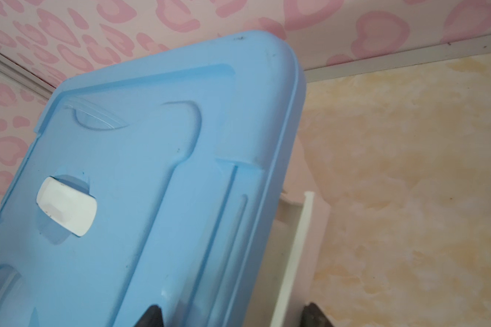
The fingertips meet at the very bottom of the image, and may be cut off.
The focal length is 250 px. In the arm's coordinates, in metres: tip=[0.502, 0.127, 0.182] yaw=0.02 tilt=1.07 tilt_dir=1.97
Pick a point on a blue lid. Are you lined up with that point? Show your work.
Blue lid: pixel (166, 132)
Where the gripper would land if lowered vertically: (226, 318)
Error right in the picture ≈ -0.034 m
Error up in the picture ≈ 0.090 m
Picture right, in the arm's axes = (cos(yaw), sin(yaw)) = (cos(0.02), sin(0.02)) = (1.000, 0.020)
Picture up, in the arm's axes = (-sin(yaw), cos(yaw)) = (-0.020, 1.000)
Move = error right * picture right + error up * picture up = -0.034 * (1.000, 0.020) + 0.090 * (-0.020, 1.000) = (-0.036, 0.089) m
New position = tip + move = (0.502, 0.127) + (-0.036, 0.089) = (0.466, 0.216) m
Distance to move = sqrt((-0.036)^2 + 0.089^2) = 0.096 m
Lined up (within 0.02 m)? 0.096 >= 0.02, so no
